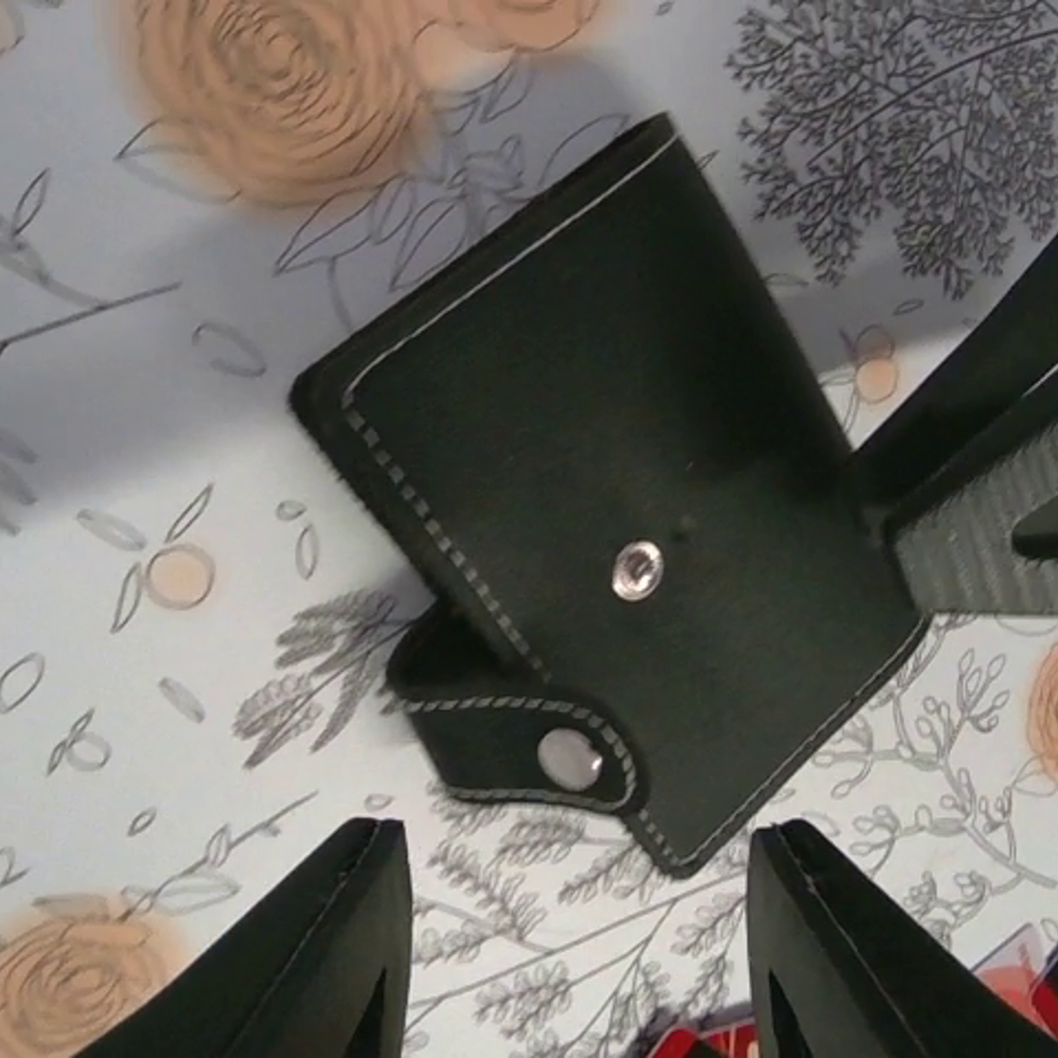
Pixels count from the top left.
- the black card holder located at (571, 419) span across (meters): 0.081
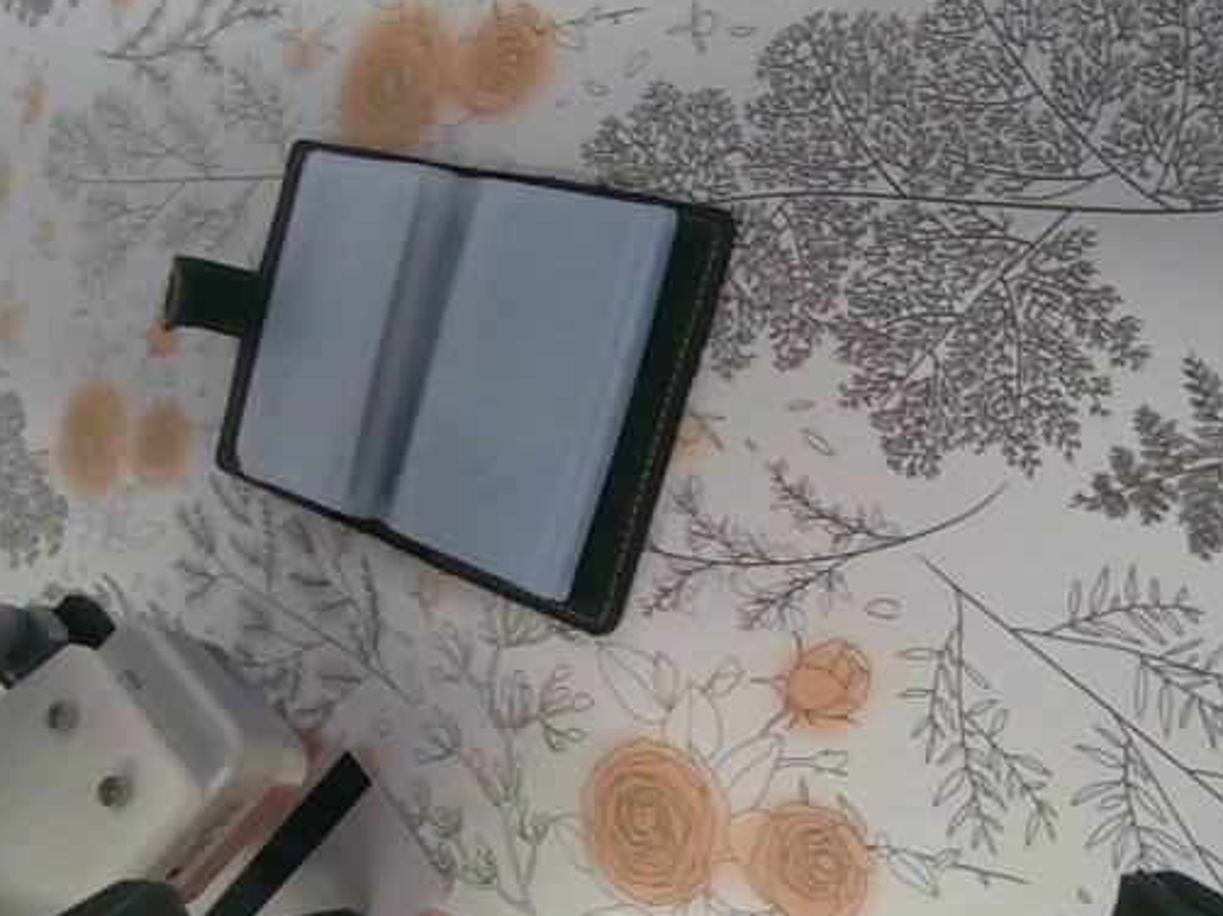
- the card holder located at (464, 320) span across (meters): 0.101
